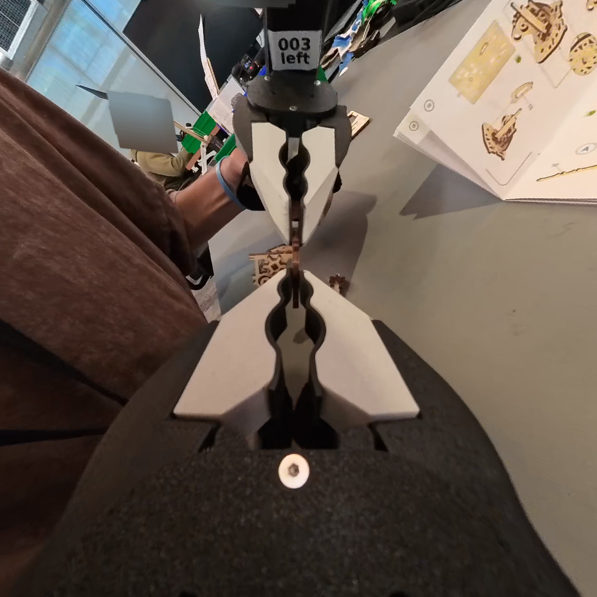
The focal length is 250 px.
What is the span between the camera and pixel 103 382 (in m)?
0.184

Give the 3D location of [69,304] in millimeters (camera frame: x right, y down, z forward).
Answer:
(-171, 5, 187)

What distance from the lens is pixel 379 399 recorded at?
0.067 meters

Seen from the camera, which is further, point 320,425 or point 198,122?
point 198,122

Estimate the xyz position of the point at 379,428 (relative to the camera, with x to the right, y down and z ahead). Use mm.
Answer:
(20, 32, 61)

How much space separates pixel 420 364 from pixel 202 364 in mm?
68

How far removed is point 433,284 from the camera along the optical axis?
17.7cm

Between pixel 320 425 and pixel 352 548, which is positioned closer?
pixel 352 548

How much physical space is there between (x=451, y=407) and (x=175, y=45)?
13.835ft

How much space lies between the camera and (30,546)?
144 millimetres

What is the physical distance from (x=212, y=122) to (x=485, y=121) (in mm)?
2048

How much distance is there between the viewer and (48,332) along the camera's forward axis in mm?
170

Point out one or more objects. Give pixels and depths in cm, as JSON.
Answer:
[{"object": "open instruction booklet", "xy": [516, 113], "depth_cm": 16.2}]

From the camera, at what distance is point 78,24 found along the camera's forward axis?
132.48 inches

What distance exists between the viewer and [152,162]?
182.5cm

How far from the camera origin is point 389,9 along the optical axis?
543mm

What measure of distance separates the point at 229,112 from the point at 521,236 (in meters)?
1.235

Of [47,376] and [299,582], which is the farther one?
[47,376]
